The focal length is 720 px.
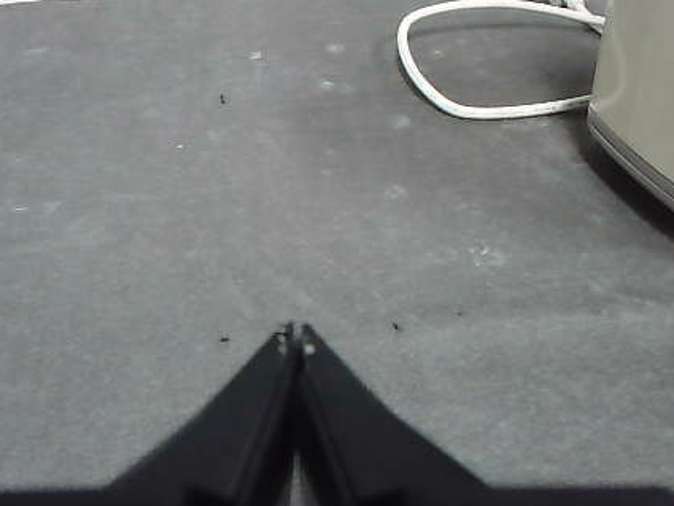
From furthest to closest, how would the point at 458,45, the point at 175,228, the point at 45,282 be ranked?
the point at 458,45 → the point at 175,228 → the point at 45,282

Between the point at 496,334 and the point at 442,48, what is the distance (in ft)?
1.062

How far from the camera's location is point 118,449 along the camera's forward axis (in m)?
0.264

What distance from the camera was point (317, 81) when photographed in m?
0.521

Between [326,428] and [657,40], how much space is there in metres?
0.306

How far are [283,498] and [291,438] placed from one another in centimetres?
1.0

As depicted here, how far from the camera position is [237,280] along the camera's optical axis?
0.338 meters

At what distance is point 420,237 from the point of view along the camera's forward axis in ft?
1.193

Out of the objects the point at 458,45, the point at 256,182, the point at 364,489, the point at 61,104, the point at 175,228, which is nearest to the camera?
the point at 364,489

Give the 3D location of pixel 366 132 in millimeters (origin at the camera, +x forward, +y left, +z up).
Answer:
(454, -19, 76)

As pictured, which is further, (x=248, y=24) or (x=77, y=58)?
(x=248, y=24)

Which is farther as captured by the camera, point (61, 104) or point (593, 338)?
point (61, 104)

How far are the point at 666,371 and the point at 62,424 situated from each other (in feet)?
0.757

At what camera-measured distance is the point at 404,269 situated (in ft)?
1.124

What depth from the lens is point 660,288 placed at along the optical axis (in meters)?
0.328

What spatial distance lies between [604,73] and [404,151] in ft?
0.382

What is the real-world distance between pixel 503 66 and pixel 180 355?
13.70 inches

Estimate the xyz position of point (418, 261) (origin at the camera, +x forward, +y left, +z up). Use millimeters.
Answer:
(348, -39, -4)

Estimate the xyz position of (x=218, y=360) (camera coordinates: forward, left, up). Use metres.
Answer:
(0.298, 0.049, -0.044)

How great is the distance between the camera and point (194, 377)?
291 millimetres

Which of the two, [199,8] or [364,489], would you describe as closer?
[364,489]

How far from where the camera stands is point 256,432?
0.092 metres

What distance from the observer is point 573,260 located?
0.346 metres
